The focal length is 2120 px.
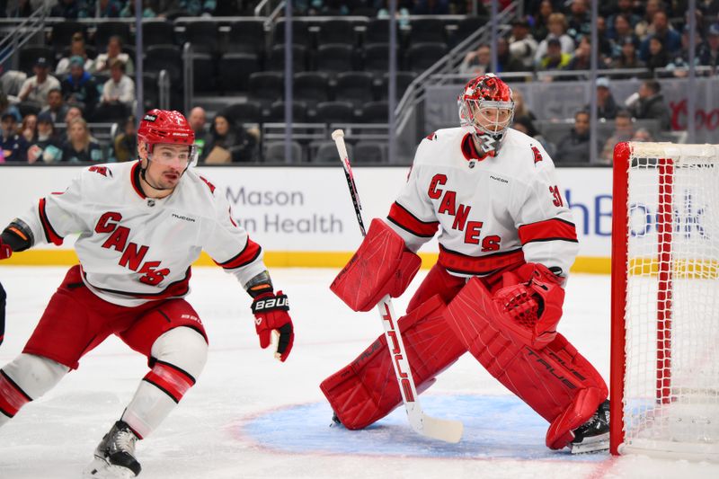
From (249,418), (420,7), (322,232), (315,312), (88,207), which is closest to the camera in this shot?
(88,207)

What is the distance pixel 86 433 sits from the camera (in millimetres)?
6750

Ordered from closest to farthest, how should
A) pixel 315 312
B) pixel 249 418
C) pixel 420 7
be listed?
pixel 249 418 < pixel 315 312 < pixel 420 7

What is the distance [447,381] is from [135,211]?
2.72m

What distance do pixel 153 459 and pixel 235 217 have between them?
31.1 feet

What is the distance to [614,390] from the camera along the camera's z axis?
6.11 meters

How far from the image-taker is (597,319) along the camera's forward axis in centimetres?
1125

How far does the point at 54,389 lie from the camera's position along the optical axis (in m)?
7.98

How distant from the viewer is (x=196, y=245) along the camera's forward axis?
20.1 ft

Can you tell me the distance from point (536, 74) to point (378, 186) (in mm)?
2021

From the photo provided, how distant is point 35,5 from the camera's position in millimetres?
19047

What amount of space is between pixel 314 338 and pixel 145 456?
4.09 metres

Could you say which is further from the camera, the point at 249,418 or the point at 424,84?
the point at 424,84

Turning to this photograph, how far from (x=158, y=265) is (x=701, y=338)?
180 centimetres

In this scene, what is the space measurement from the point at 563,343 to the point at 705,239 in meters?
0.67

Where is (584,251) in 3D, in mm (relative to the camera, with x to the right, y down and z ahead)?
(1593, 83, 14977)

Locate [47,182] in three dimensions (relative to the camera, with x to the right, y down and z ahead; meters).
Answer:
(-2.35, -0.43, 15.94)

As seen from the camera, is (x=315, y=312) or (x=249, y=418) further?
(x=315, y=312)

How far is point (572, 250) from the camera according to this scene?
6242 mm

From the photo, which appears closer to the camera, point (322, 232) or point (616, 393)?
point (616, 393)

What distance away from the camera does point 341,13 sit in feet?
71.0

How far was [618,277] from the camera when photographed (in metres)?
6.09

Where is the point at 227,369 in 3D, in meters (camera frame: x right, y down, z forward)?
(-0.55, 0.54, 8.82)
